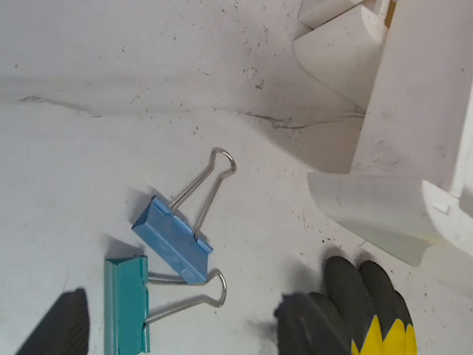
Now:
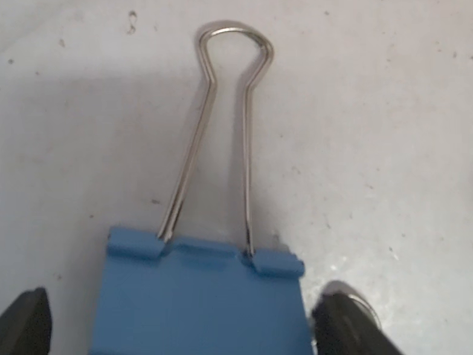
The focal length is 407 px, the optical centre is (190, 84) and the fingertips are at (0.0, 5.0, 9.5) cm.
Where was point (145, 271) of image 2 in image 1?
[161, 215]
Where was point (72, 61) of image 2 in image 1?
[171, 131]
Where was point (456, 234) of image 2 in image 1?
[266, 279]
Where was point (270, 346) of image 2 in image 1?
[191, 270]
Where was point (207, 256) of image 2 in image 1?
[184, 224]
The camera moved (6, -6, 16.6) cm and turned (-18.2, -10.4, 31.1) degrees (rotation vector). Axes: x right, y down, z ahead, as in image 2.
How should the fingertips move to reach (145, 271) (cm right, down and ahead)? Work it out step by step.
In image 1: (161, 215)
Lens distortion: small
Without the rotation = (161, 215) rotated by (18.2, 10.4, -31.1) degrees = (268, 65)
Parallax in y = 65 - 271 = -206 px
Pixels from centre = 65 - 84 = -19 px
Depth = (focal length * move down - pixels from centre * move ahead) / parallax = (407 * (-6) - (-19) * 16.6) / (-206) = (-2442 - (-315.4)) / (-206) = -2126.6 / (-206) = 10.3 cm
Right of the camera ≈ -1.1 cm
Down from the camera ≈ 4.4 cm
From the fingertips = (right, down, depth) - fingertips = (-1.1, 4.4, 10.3) - (0.0, 5.0, 9.5) = (-1.1, -0.6, 0.8) cm
Between the fingers? maybe
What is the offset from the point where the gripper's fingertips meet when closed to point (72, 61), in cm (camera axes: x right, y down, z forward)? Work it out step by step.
In image 1: (171, 131)
Lens distortion: small
Without the rotation = (171, 131) rotated by (18.2, 10.4, -31.1) degrees = (235, -11)
Parallax in x = 235 - 72 = 163 px
Pixels from centre = 235 - 190 = 45 px
Depth = (focal length * move right - pixels from centre * move ahead) / parallax = (407 * 6 - 45 * 16.6) / 163 = (2442 - 747) / 163 = 1695 / 163 = 10.4 cm
Right of the camera = (x - centre x) * depth / focal length = (72 - 190) * 10.4 / 407 = -3.0 cm
Down from the camera = (y - centre y) * depth / focal length = (61 - 84) * 10.4 / 407 = -0.6 cm
From the fingertips = (right, down, depth) - fingertips = (-3.0, -0.6, 10.4) - (0.0, 5.0, 9.5) = (-3.0, -5.6, 0.9) cm
Between the fingers? no
